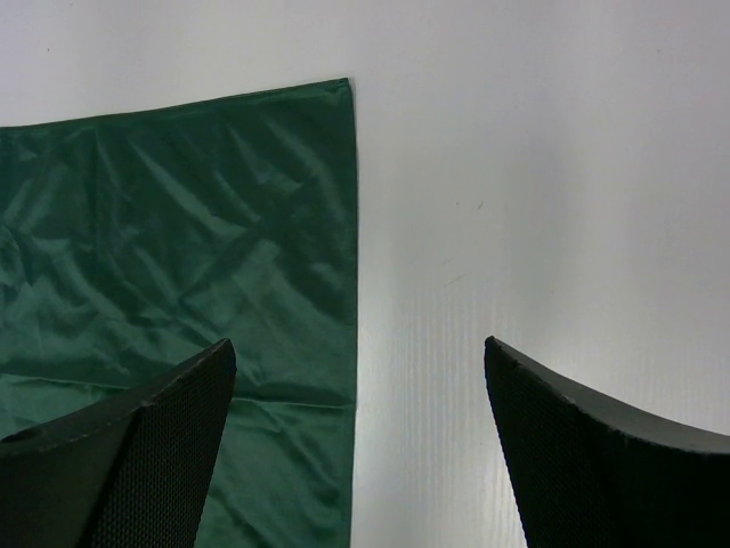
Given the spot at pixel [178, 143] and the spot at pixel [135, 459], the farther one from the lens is the spot at pixel [178, 143].
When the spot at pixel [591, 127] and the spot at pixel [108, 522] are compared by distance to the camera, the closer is the spot at pixel [108, 522].
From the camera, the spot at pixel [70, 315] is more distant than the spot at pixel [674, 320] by 14.5cm.
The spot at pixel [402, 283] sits 31.6cm from the camera.
